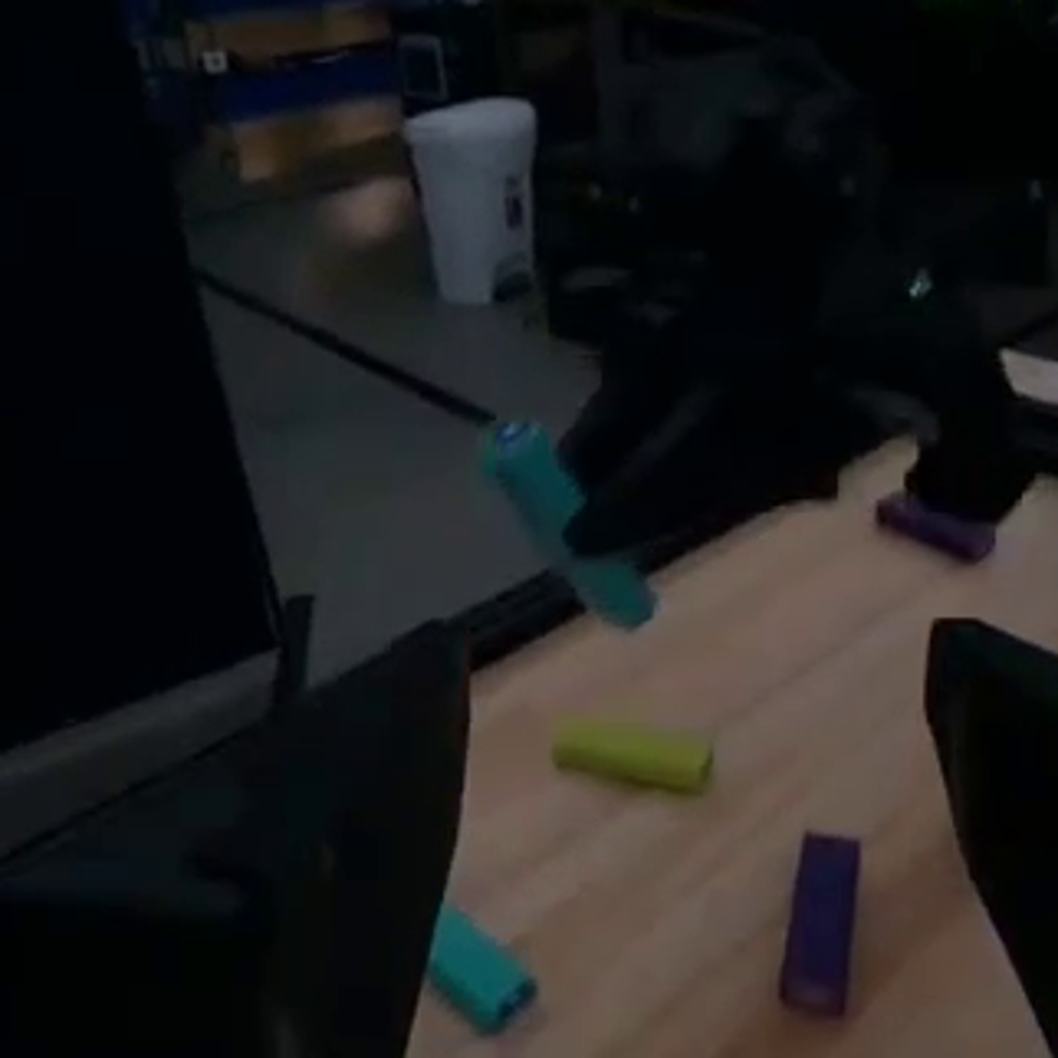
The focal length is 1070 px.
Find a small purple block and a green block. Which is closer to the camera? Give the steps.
Small purple block: pixel (832, 855), depth ~ 45.2 cm
Green block: pixel (635, 754), depth ~ 51.6 cm
Depths: 45.2 < 51.6
Closer: small purple block
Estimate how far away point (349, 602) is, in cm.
214.2
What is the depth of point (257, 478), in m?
2.639
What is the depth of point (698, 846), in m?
0.480
